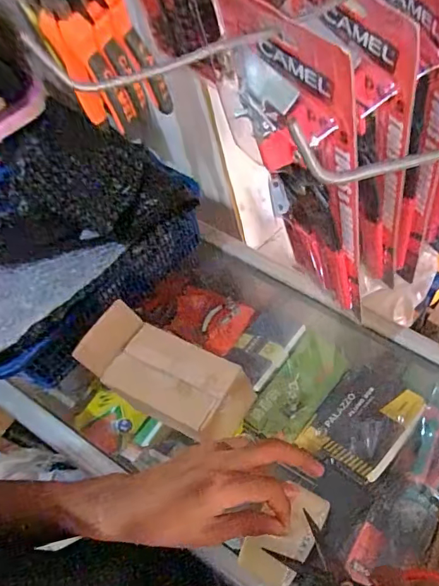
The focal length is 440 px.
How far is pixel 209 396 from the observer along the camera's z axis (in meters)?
0.456

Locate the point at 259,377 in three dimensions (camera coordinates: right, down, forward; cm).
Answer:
(6.8, 14.1, 68.1)

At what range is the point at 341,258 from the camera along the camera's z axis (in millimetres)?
348

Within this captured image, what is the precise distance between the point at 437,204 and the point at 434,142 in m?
0.095

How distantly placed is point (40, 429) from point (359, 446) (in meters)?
0.413

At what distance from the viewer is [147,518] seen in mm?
322

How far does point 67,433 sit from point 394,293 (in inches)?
20.07

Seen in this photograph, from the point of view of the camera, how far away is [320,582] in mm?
295

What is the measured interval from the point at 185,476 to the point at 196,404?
13.3 centimetres

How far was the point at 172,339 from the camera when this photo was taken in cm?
51.0

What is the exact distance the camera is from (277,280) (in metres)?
0.638

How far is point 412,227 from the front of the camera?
1.206 ft

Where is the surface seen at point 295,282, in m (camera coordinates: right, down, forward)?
(0.113, -0.006, 0.622)

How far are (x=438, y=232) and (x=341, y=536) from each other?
40.1 cm

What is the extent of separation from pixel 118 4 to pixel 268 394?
0.471 m

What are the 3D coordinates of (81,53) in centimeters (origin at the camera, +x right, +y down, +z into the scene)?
(-11.1, -20.5, 52.1)

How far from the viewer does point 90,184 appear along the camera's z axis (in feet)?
2.202

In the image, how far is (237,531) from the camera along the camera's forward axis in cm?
31.7
